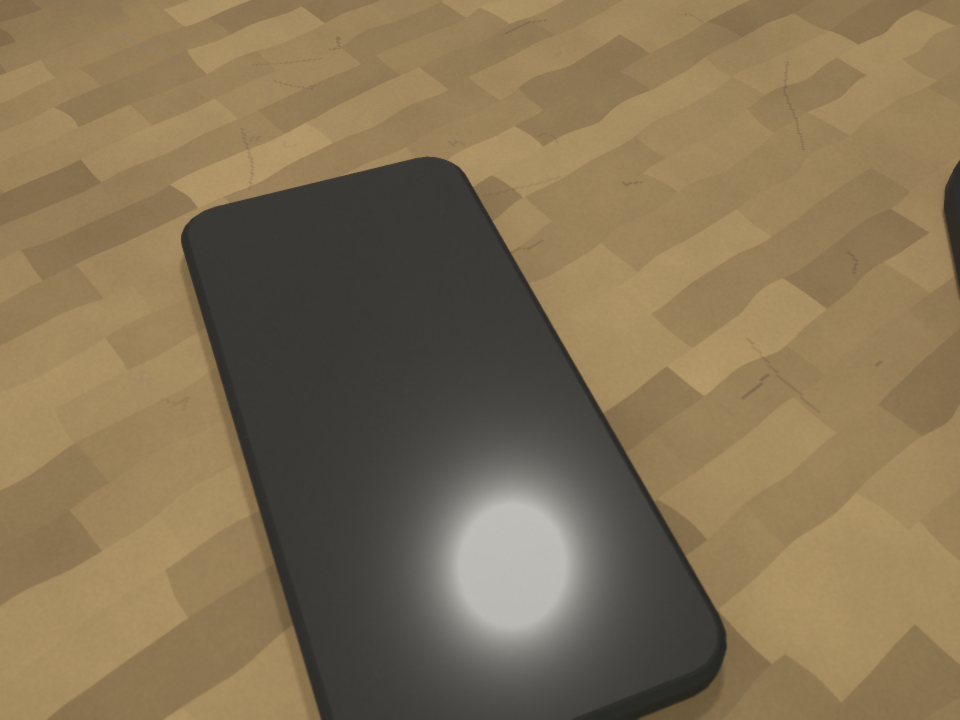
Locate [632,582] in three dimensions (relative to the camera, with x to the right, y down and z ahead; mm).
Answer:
(27, 40, 185)

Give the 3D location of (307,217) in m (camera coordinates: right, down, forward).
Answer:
(-0.041, -0.034, 0.245)

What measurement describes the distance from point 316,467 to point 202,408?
0.114 ft

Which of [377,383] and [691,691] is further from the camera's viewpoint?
[377,383]

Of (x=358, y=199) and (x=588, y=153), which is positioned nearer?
(x=358, y=199)

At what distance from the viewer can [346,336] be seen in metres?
0.221

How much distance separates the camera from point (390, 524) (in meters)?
0.192

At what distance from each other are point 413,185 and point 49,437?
10.1cm

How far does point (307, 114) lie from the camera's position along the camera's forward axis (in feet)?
0.928

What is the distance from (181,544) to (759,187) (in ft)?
0.546

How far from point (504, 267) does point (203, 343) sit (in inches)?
2.75

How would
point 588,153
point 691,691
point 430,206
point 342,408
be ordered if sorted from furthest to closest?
point 588,153, point 430,206, point 342,408, point 691,691

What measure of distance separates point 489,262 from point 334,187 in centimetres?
4.5

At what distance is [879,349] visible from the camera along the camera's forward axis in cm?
23.1

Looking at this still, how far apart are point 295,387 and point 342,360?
12 mm

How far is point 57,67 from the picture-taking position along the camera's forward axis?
29.6 centimetres

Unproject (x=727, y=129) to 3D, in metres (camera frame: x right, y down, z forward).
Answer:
(0.067, -0.063, 0.281)

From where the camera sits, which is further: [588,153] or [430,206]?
[588,153]

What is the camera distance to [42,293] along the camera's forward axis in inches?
9.44

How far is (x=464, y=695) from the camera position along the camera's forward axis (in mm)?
172

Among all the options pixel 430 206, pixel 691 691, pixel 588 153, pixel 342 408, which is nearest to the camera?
pixel 691 691

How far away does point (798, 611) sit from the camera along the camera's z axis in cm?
19.1

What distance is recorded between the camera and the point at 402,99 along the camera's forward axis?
28.8 cm
